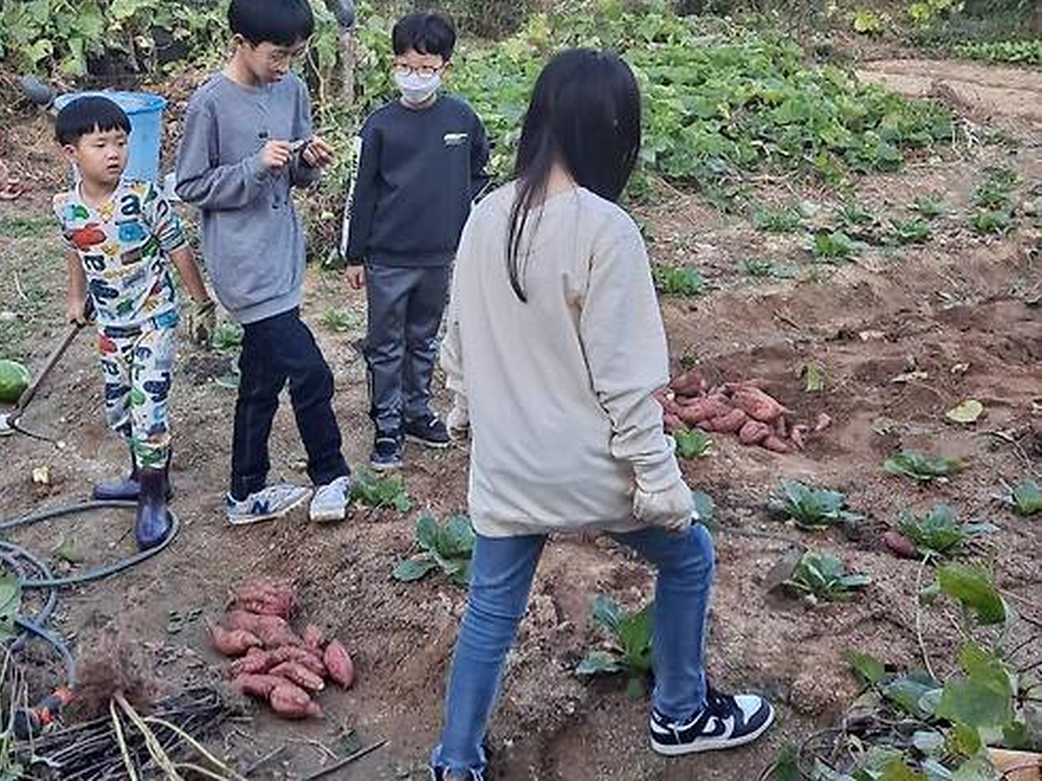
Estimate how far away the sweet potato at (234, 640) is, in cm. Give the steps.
Opposite edges: (210, 636), (260, 645)
Real span ≈ 13.2 cm
Span in the image = √((260 − 210)² + (645 − 636)²) = 51 px
Focal length ≈ 1270 px
Depth = focal length × real span ÷ span in the image = 1270 × 13.2 ÷ 51 = 328.7 cm
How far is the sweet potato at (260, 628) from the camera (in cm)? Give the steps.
Opposite edges: (229, 624), (297, 635)
Real span ≈ 18.2 cm
Span in the image = √((297 − 229)² + (635 − 624)²) = 69 px
Depth = focal length × real span ÷ span in the image = 1270 × 18.2 ÷ 69 = 335.0 cm
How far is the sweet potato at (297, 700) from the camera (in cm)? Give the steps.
Opposite edges: (271, 689), (317, 715)
Real span ≈ 12.7 cm
Span in the image = √((317 − 271)² + (715 − 689)²) = 53 px
Depth = focal length × real span ÷ span in the image = 1270 × 12.7 ÷ 53 = 304.3 cm
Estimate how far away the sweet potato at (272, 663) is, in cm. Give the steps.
Opposite edges: (232, 664), (324, 669)
Real span ≈ 23.5 cm
Span in the image = √((324 − 232)² + (669 − 664)²) = 92 px
Depth = focal length × real span ÷ span in the image = 1270 × 23.5 ÷ 92 = 324.4 cm
